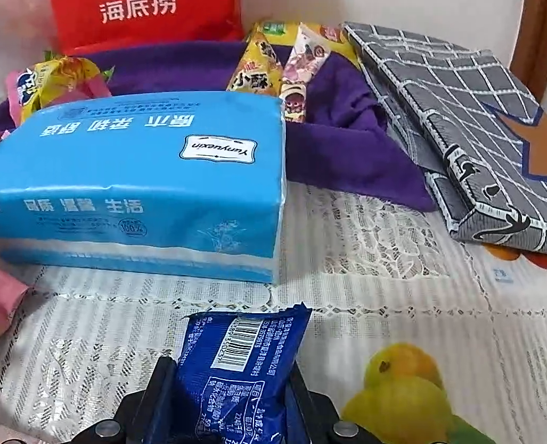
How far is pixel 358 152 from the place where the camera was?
18.9 cm

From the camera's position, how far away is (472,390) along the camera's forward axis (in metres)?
0.12

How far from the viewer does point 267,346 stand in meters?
0.10

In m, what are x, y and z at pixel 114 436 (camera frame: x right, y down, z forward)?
(-0.036, 0.049, 0.057)

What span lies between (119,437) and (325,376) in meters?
0.08

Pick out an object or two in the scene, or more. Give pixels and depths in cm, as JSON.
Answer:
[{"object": "blue tissue pack", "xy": [135, 183], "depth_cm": 10.8}, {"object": "blue snack packet", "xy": [239, 385], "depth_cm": 9.0}, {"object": "grey checked folded case", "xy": [481, 135], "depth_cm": 25.1}]

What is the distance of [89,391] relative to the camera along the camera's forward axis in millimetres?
102

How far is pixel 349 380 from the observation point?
0.12 metres

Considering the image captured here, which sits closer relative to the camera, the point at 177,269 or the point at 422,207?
the point at 177,269

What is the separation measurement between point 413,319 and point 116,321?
5.41 inches

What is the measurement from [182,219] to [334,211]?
0.10 meters

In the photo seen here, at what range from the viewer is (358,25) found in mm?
368

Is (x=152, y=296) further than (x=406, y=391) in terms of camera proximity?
Yes

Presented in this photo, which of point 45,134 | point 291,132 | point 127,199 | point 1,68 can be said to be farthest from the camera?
point 1,68

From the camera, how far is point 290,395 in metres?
0.09

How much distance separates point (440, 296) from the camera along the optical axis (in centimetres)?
15.3

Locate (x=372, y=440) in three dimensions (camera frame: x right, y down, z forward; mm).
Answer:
(26, 50, 64)

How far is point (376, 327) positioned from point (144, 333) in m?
0.10
